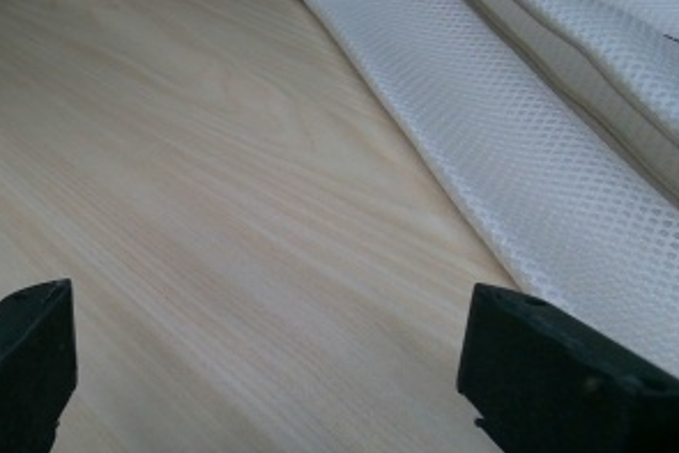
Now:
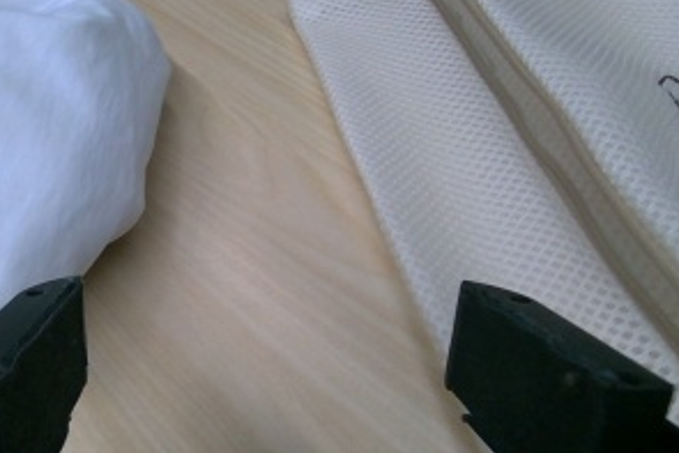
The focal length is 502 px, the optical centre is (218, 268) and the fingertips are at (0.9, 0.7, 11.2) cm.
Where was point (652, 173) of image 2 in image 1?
out of view
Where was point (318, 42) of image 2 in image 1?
[334, 13]
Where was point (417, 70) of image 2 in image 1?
[436, 32]
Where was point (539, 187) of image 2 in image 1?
[574, 125]
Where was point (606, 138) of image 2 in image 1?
[640, 70]
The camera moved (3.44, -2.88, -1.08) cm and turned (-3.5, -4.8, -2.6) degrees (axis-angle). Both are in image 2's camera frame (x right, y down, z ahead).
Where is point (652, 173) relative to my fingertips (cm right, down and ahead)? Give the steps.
Match in image 1: out of view, so can't triangulate
Estimated depth ≈ 16.0 cm
Right of the camera ≈ 14.0 cm
Down from the camera ≈ -3.1 cm
From the fingertips = (right, down, depth) - fingertips = (14.0, -3.1, 16.0) - (0.9, 0.7, 11.2) = (13.1, -3.8, 4.8) cm
Is that point where the fingertips would close? no
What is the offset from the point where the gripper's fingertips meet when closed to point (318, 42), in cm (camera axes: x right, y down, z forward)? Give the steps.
Match in image 1: (334, 13)
Lens distortion: small
Without the rotation = (334, 13) rotated by (3.5, 4.8, 2.6) degrees = (397, -27)
Disparity in x = 397 - 318 = 79 px
Pixels from centre = 397 - 218 = 179 px
Depth = (focal length × move right - pixels from centre × move ahead) / disparity = (502 × 3.44 - 179 × (-1.08)) / 79 = (1726.88 - (-193.32)) / 79 = 1920.2 / 79 = 24.3 cm
Right of the camera = (x - centre x) × depth / focal length = (318 - 218) × 24.3 / 502 = 4.8 cm
Down from the camera = (y - centre y) × depth / focal length = (42 - 268) × 24.3 / 502 = -10.9 cm
From the fingertips = (right, down, depth) - fingertips = (4.8, -10.9, 24.3) - (0.9, 0.7, 11.2) = (3.9, -11.6, 13.1) cm
Is that point where the fingertips would close? no
